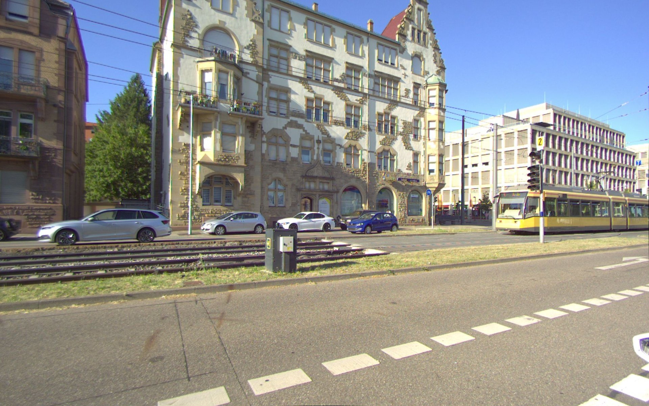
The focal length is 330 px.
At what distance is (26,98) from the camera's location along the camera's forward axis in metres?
19.4

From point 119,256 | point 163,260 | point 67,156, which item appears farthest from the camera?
point 67,156

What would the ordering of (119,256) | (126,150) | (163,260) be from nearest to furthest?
1. (163,260)
2. (119,256)
3. (126,150)

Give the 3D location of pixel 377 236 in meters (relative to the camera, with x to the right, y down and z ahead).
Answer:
(2.66, 1.56, 17.40)

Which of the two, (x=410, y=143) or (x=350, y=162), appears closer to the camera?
(x=350, y=162)

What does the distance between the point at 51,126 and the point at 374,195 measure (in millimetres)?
25465

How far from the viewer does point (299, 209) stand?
29120 mm

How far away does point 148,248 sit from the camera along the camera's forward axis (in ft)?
39.0

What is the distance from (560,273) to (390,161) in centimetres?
2777

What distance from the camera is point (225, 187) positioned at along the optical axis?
25956 mm

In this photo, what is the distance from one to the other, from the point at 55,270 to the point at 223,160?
1680 cm

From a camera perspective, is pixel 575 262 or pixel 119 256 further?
pixel 119 256

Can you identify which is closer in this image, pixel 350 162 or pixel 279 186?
pixel 279 186

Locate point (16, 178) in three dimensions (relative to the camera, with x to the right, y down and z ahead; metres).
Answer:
(-18.07, -1.48, 19.38)

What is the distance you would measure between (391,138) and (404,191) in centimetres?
559

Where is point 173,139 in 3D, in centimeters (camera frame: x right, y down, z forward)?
(-1079, -448, 2344)

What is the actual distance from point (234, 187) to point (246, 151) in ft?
9.40

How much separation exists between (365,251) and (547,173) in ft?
257

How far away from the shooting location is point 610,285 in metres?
6.54

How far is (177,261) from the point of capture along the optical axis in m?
9.36

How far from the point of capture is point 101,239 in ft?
47.3

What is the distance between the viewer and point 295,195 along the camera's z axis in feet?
94.4

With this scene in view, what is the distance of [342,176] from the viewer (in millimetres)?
31281
